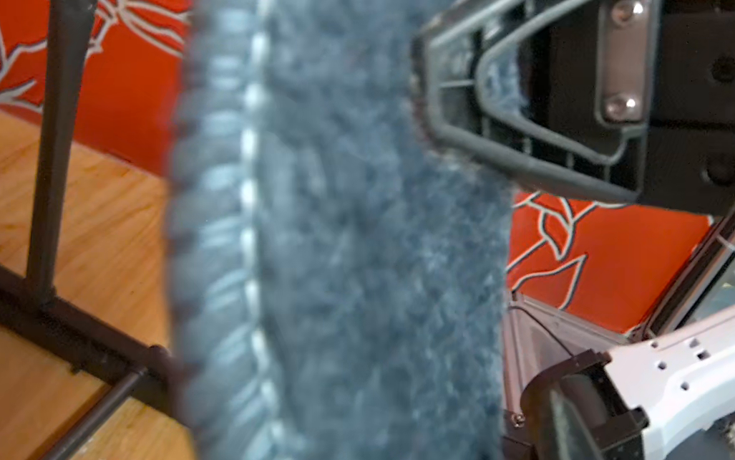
(1) When you look at this picture and think about how far things are from the camera, which would you say is nearer, pixel <580, 120> or pixel <25, 189>?
(A) pixel <25, 189>
(B) pixel <580, 120>
Solution: B
(2) Check if pixel <162, 10> is closer to camera than pixel <632, 117>.
(A) Yes
(B) No
Solution: B
(3) Let me check the distance from pixel <8, 208> to pixel <25, 189>.
(A) 1.5 cm
(B) 3.2 cm
Solution: B
(4) Need depth of pixel <57, 105> from the camera.
(A) 32.1 cm
(B) 21.3 cm
Solution: A
